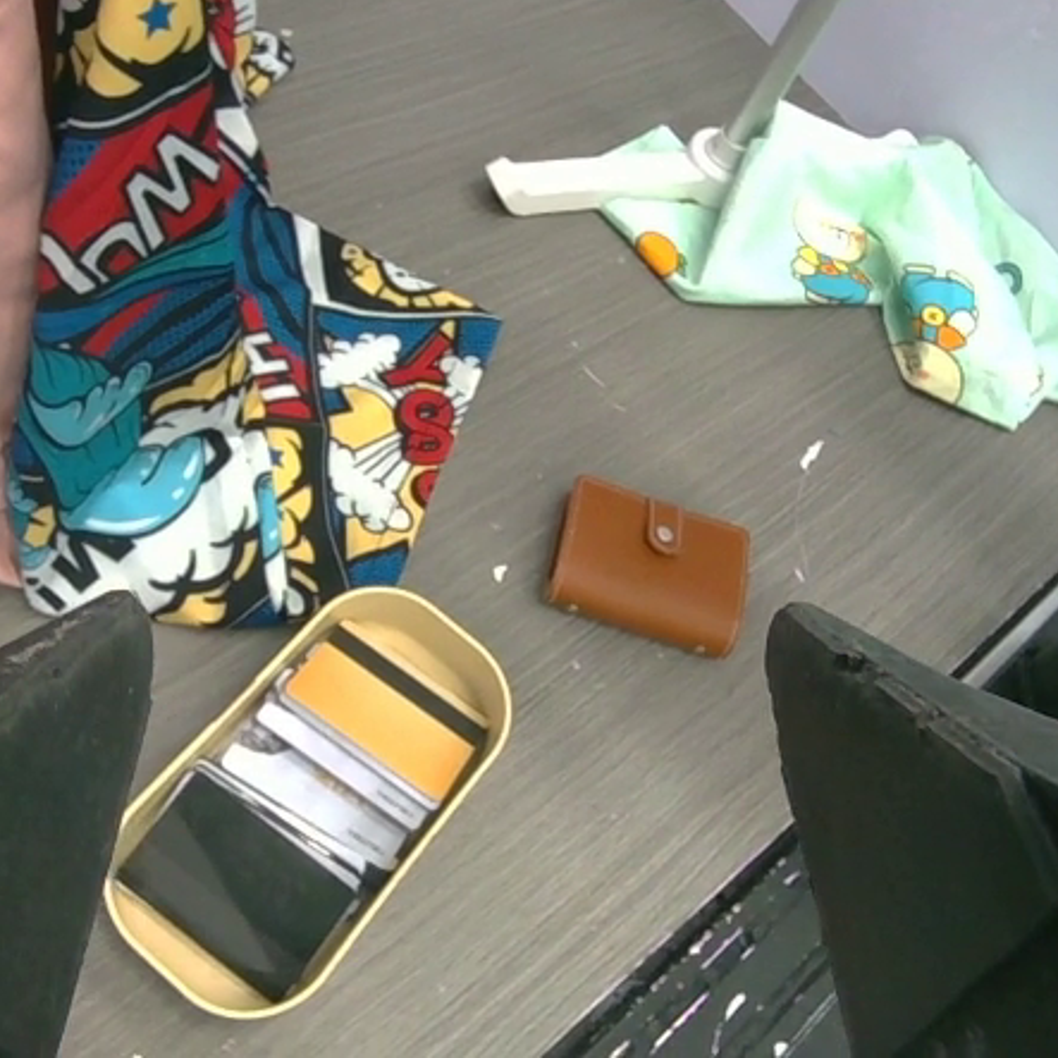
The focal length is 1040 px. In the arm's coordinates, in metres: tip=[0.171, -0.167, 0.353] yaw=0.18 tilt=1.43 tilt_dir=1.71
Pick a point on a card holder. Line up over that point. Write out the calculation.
Card holder: pixel (653, 557)
Going straight down, the gripper lands at: (253, 941)
Offset right in the picture ≈ 0.189 m
Offset up in the picture ≈ 0.195 m
Picture right, in the arm's axes = (cos(yaw), sin(yaw)) = (cos(0.18), sin(0.18)) = (0.984, 0.179)
Picture up, in the arm's axes = (-sin(yaw), cos(yaw)) = (-0.179, 0.984)
Move = offset right × picture right + offset up × picture up = 0.189 × (0.984, 0.179) + 0.195 × (-0.179, 0.984) = (0.151, 0.226) m
Target = tip + move = (0.171, -0.167) + (0.151, 0.226) = (0.322, 0.059) m
Distance to move = √(0.151² + 0.226²) = 0.272 m
Lined up already (within 0.02 m)? 0.272 ≥ 0.02, so no
